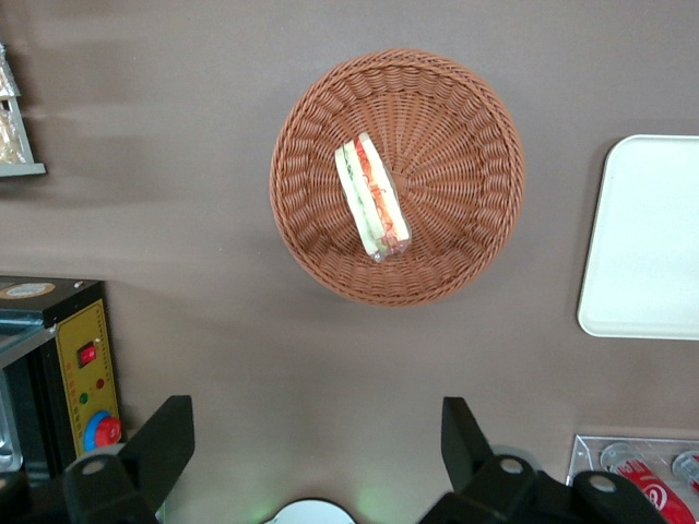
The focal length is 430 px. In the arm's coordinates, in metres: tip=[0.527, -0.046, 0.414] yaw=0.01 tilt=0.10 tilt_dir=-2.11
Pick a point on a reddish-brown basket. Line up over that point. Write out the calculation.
Reddish-brown basket: pixel (442, 131)
Where the gripper would land: (357, 231)
Gap right in the picture ≈ 0.104 m
Gap up in the picture ≈ 0.122 m
Picture right, in the arm's axes = (cos(yaw), sin(yaw)) = (cos(0.01), sin(0.01)) = (1.000, 0.010)
Picture up, in the arm's axes = (-sin(yaw), cos(yaw)) = (-0.010, 1.000)
Move = gap right × picture right + gap up × picture up = 0.104 × (1.000, 0.010) + 0.122 × (-0.010, 1.000) = (0.103, 0.123) m
Target = tip + move = (0.527, -0.046) + (0.103, 0.123) = (0.630, 0.077) m
Length of the move = √(0.103² + 0.123²) = 0.160 m
Lined up to begin with (within 0.02 m)? 0.160 ≥ 0.02, so no
